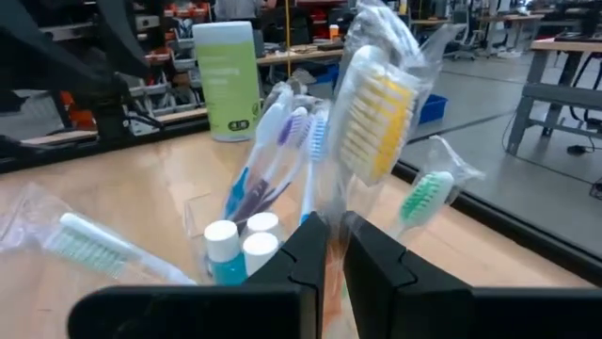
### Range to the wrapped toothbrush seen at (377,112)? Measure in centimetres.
8.5 cm.

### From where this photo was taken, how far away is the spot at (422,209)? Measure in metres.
0.136 m.

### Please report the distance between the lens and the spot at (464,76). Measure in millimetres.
4632 mm.

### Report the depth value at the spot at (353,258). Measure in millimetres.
85 mm.

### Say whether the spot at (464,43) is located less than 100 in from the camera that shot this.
Nope.

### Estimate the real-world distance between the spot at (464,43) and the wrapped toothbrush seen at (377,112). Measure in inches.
253.8 in.

